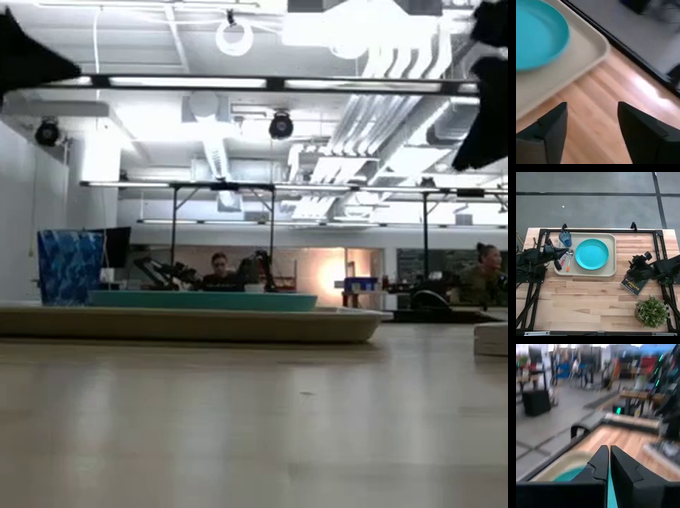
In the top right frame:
Input: Can you confirm the jaws are lined up with the tray @ [582, 54] to within 3 cm? Write 1 for yes and 0 for no.
Output: 1
Input: Forward distance along the tool axis, fingertips to the tray @ [582, 54]?
Output: 28 cm.
